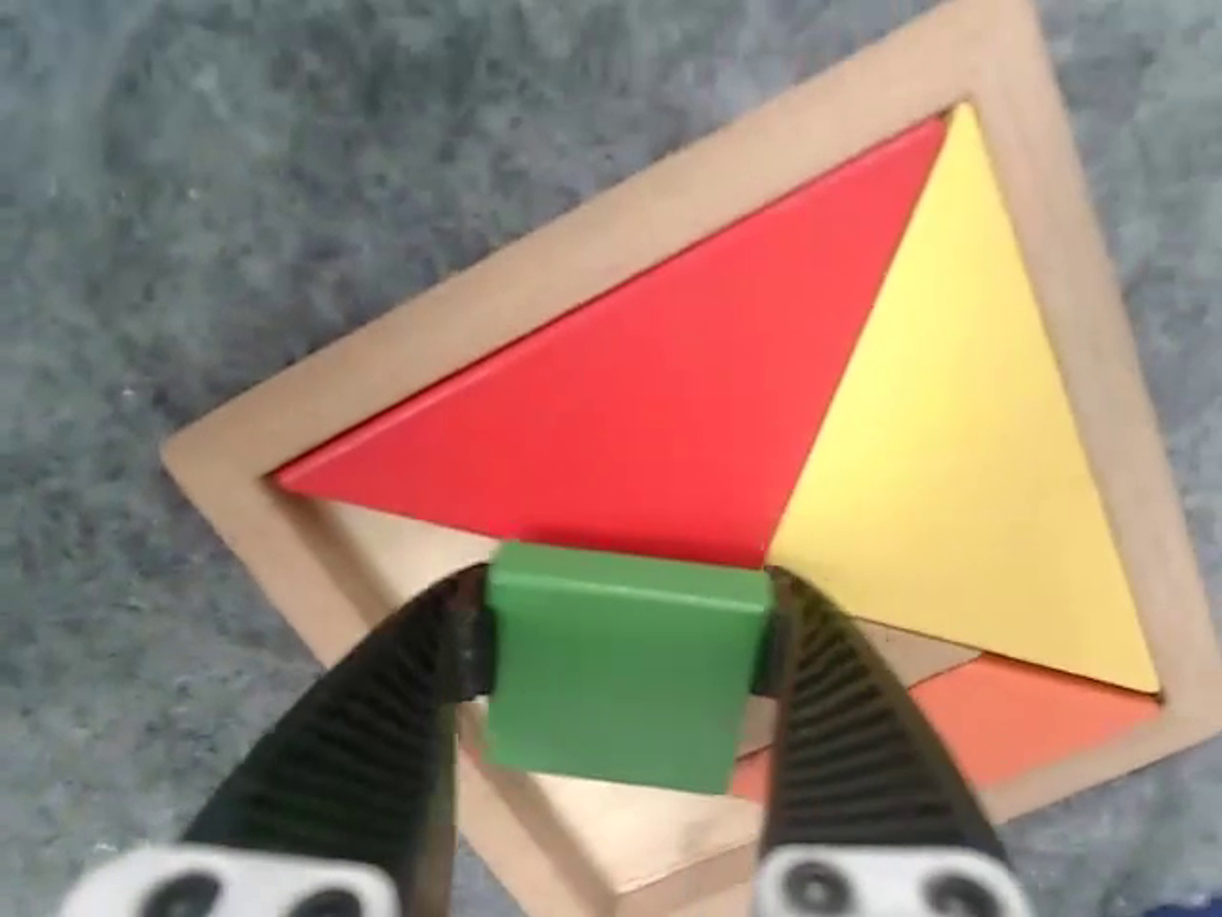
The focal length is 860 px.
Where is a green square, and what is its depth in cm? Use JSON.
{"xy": [625, 654], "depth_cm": 11.7}
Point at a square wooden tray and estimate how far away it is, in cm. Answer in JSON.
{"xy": [569, 845], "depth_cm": 15.1}
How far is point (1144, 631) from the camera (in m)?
0.132
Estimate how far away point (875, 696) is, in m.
0.097
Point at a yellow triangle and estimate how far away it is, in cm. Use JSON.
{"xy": [944, 511], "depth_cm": 12.3}
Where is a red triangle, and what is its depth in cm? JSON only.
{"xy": [652, 421], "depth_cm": 11.6}
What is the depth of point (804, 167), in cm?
10.4
